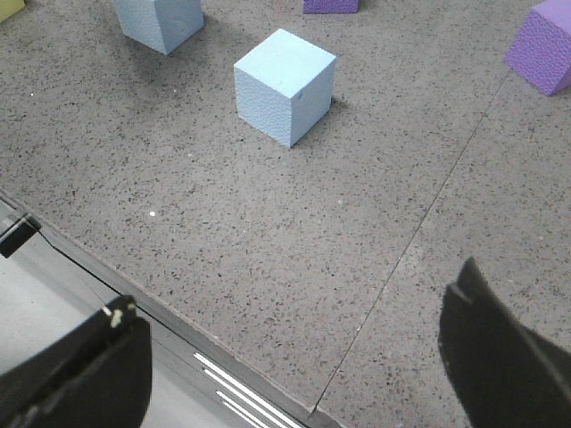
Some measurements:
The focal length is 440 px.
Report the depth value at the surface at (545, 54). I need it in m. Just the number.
0.407
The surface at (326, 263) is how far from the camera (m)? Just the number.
0.322
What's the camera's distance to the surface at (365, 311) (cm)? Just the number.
30.3
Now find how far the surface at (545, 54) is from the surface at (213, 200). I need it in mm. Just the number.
331
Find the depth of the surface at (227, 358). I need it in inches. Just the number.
12.0
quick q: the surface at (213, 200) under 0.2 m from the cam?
No
